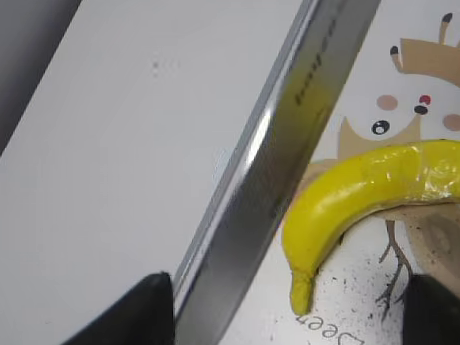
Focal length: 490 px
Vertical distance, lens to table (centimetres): 29.9
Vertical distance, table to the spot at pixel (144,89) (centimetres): 0.0
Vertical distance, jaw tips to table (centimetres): 18.2
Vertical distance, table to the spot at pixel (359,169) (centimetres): 3.4
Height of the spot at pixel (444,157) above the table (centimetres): 3.1
